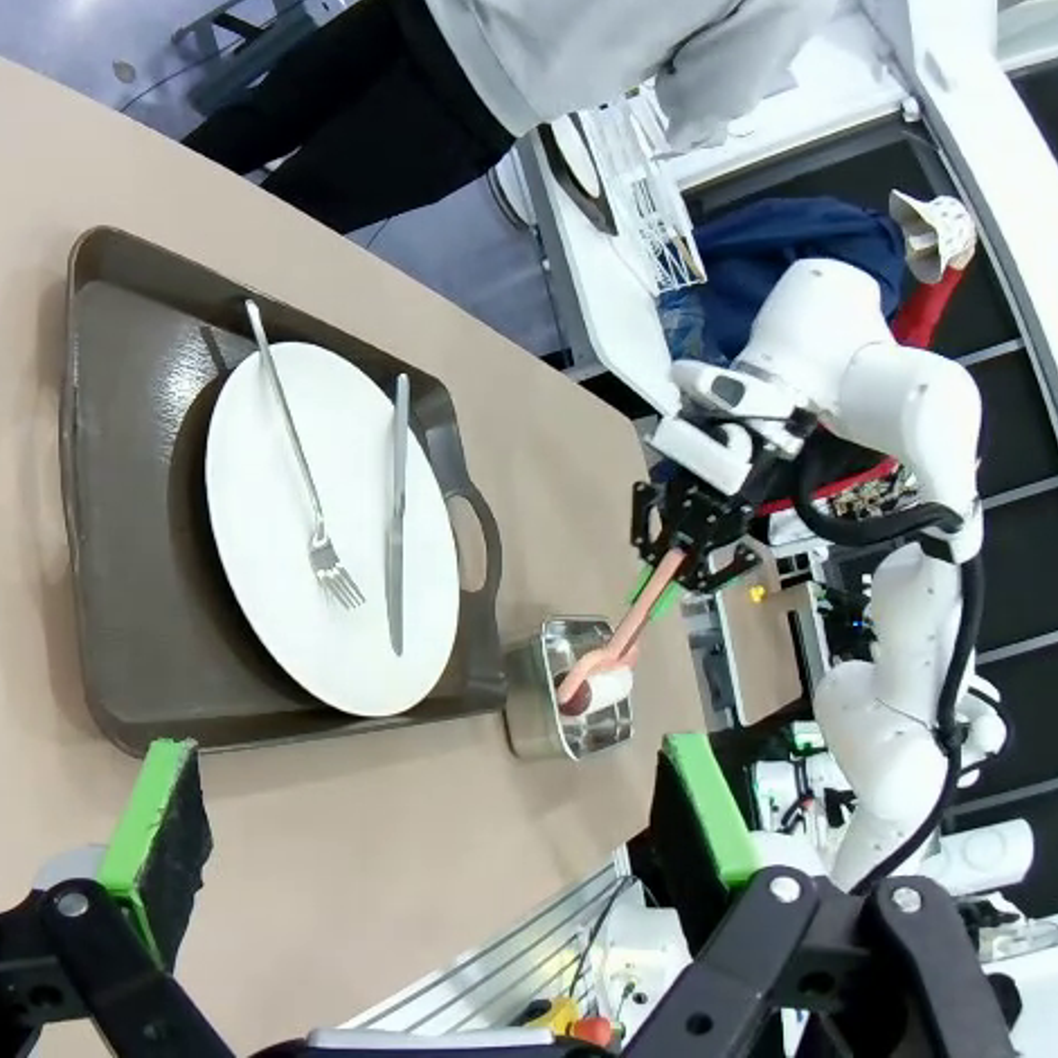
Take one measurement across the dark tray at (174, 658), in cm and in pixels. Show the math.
Real span ≈ 28.0 cm
Edges: (259, 293), (303, 737)
Span in the image = √((303 - 259)² + (737 - 293)²) = 446 px
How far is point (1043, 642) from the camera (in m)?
3.908
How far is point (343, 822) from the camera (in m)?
0.487
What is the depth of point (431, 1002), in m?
0.715
